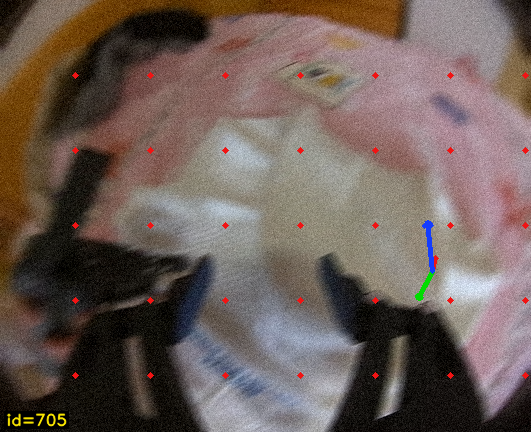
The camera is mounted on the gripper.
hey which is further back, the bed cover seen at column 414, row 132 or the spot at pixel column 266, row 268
the bed cover seen at column 414, row 132
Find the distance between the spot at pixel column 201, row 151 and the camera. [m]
about 0.325 m
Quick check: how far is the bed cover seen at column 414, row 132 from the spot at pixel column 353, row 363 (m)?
about 0.359 m
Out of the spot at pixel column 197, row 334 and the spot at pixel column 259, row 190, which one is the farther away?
the spot at pixel column 259, row 190
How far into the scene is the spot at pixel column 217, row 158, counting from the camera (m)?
about 0.312 m
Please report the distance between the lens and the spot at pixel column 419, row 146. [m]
about 0.259 m
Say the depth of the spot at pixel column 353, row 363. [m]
about 0.162 m
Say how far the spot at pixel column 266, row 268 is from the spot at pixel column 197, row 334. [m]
about 0.123 m
